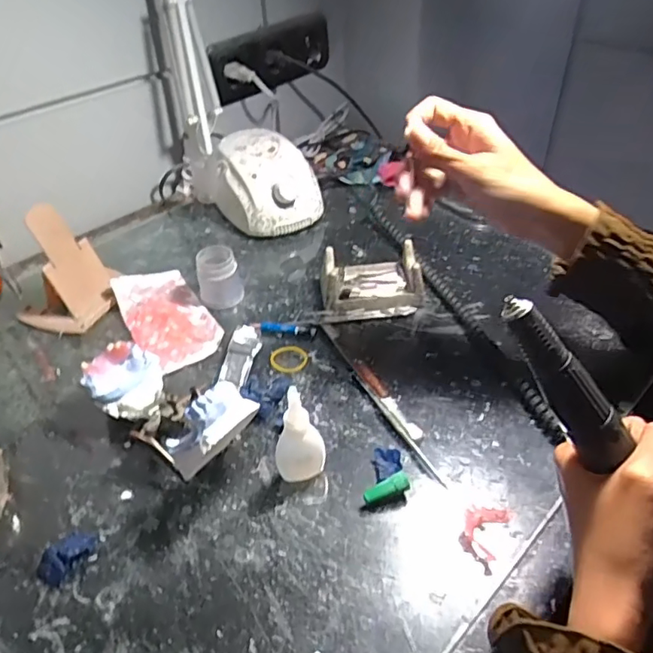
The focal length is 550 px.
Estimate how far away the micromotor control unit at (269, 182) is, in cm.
67.3
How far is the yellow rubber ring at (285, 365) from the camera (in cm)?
50.5
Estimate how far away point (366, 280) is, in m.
0.540
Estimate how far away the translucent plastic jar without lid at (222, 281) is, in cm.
56.2
